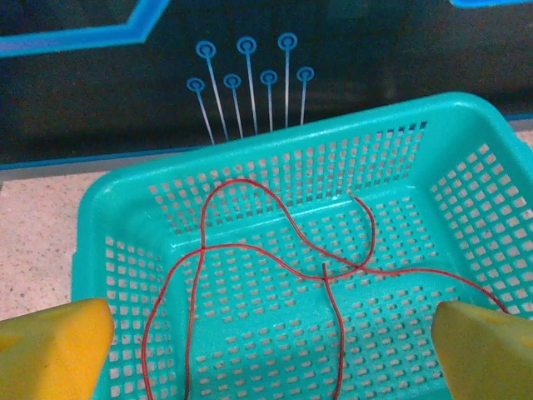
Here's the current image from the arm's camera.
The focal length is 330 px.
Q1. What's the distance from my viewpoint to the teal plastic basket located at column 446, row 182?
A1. 31.6 cm

